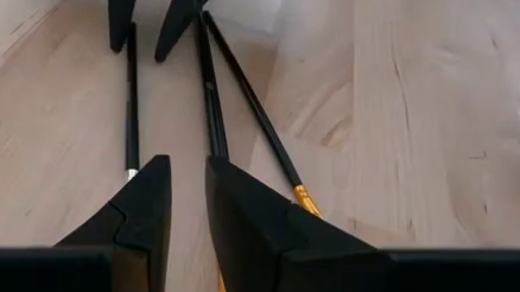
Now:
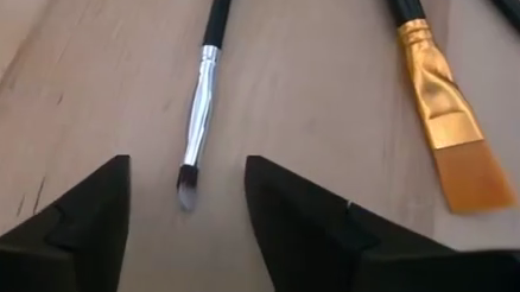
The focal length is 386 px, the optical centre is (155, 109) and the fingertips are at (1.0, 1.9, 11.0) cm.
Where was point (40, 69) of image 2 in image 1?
out of view
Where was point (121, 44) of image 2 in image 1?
[6, 158]
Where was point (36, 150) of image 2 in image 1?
out of view
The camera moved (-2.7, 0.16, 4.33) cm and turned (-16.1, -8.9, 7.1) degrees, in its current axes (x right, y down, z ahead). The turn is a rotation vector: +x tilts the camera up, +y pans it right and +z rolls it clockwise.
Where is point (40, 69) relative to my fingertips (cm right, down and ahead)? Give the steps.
Match in image 1: out of view, so can't triangulate
Depth by eye ≈ 13.5 cm
Right of the camera = (x - centre x) * depth / focal length = (40 - 155) * 13.5 / 386 = -4.0 cm
Down from the camera = (y - centre y) * depth / focal length = (69 - 109) * 13.5 / 386 = -1.4 cm
From the fingertips = (right, down, depth) - fingertips = (-4.0, -1.4, 13.5) - (1.0, 1.9, 11.0) = (-5.0, -3.3, 2.5) cm
Between the fingers? no
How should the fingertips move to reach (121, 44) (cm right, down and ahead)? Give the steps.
Match in image 1: (6, 158)
Lens distortion: small
Without the rotation = (6, 158) rotated by (16.1, 8.9, -7.1) degrees = (72, 63)
Parallax in x = 72 - 121 = -49 px
Pixels from centre = 72 - 155 = -83 px
Depth = (focal length * move right - pixels from centre * move ahead) / parallax = (386 * (-2.7) - (-83) * 4.33) / (-49) = (-1042.2 - (-359.39)) / (-49) = -682.81 / (-49) = 13.9 cm
Right of the camera = (x - centre x) * depth / focal length = (121 - 155) * 13.9 / 386 = -1.2 cm
Down from the camera = (y - centre y) * depth / focal length = (44 - 109) * 13.9 / 386 = -2.3 cm
From the fingertips = (right, down, depth) - fingertips = (-1.2, -2.3, 13.9) - (1.0, 1.9, 11.0) = (-2.2, -4.2, 2.9) cm
Between the fingers? no
